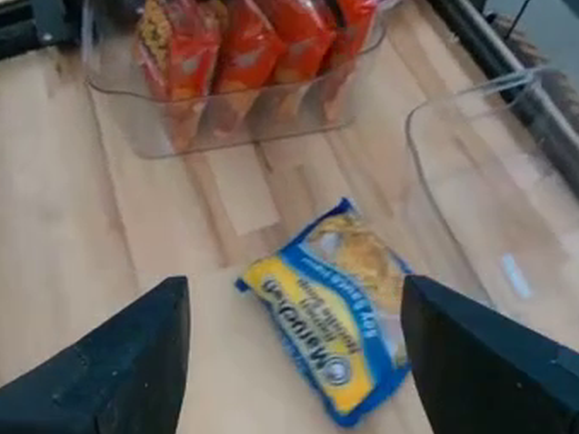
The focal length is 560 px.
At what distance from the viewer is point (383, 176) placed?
522mm

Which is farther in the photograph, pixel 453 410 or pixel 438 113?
pixel 438 113

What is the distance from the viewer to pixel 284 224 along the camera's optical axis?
0.50m

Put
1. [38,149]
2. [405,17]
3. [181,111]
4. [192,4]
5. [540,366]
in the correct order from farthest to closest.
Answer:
1. [405,17]
2. [38,149]
3. [181,111]
4. [192,4]
5. [540,366]

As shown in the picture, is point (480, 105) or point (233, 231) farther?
point (480, 105)

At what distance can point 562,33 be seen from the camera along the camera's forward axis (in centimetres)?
173.7

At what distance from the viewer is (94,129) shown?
55.3 centimetres

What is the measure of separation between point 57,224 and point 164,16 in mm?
214

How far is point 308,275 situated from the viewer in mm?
432

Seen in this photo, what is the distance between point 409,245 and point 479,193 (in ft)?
0.28

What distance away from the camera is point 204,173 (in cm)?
52.5

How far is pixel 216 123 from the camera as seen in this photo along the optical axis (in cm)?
50.9

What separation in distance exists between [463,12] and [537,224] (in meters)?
0.25

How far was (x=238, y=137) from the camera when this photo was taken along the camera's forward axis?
1.744 feet

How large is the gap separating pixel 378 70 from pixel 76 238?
34.8 cm

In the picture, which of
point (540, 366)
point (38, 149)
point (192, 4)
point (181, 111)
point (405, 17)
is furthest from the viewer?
point (405, 17)

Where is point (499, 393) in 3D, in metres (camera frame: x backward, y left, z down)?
(-0.076, -0.028, 0.024)

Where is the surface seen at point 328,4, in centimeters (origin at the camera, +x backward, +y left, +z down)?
(-48.1, -3.4, -18.6)

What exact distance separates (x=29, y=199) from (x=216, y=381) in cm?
25.4

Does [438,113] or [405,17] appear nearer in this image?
[438,113]

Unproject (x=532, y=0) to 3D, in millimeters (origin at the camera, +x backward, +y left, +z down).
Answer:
(-1811, -778, -697)

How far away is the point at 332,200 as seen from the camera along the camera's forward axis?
510mm

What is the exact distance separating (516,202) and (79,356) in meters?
0.49
